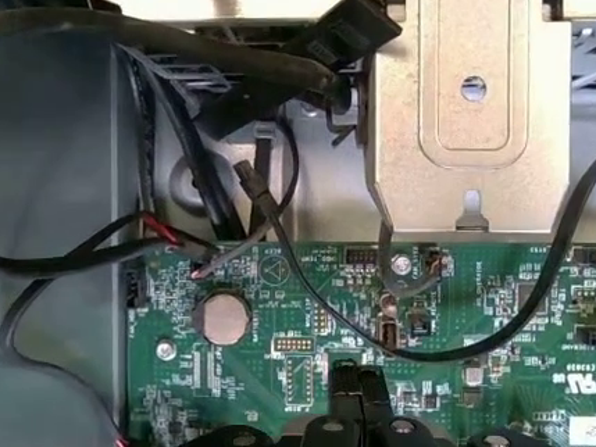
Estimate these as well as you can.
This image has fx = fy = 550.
The image puts the spot at column 266, row 363 at a depth of 8.7 in.
The range from the camera to the spot at column 195, row 190 is 9.3 in.
Weighing the spot at column 238, row 197 against the spot at column 225, row 29 for camera distance, the nearer is the spot at column 225, row 29.
The camera's distance to the motherboard near column 492, row 325 comes out to 8.5 in.
When the spot at column 61, row 158 and the spot at column 206, row 88 are compared by distance to the camera, the closer is the spot at column 61, row 158.
From the viewpoint of this photo, the spot at column 314, row 140 is 9.2 in away.
